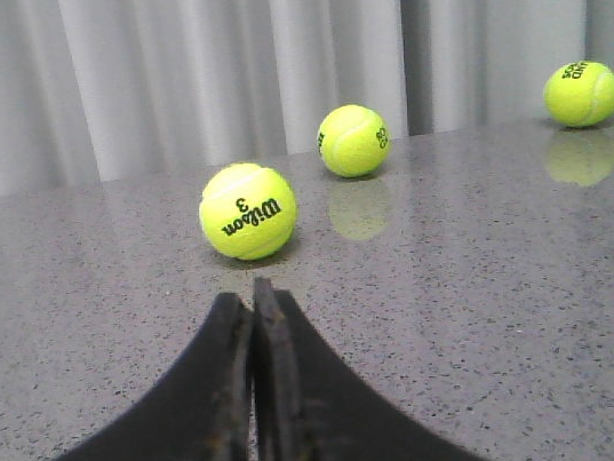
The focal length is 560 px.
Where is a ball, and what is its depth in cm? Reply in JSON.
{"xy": [247, 209], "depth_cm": 36.6}
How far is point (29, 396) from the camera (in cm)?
28.6
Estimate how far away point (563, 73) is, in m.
0.569
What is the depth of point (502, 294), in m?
0.308
